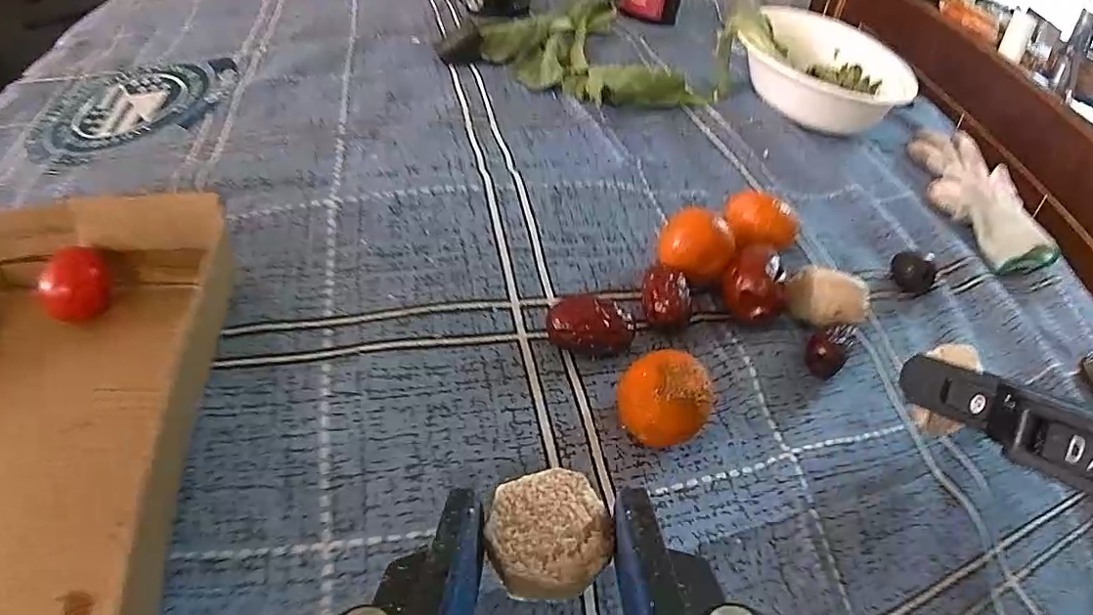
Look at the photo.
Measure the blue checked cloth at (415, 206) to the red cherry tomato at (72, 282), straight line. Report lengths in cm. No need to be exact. 15 cm
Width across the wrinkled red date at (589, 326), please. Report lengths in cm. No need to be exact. The wrinkled red date at (589, 326): about 2 cm.
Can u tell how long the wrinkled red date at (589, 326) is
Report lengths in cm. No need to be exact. 3 cm, roughly.
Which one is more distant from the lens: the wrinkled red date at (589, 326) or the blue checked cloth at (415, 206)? The blue checked cloth is further away.
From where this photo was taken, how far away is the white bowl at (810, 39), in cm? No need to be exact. The white bowl at (810, 39) sits about 43 cm away.
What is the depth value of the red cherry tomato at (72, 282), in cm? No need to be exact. Roughly 17 cm.
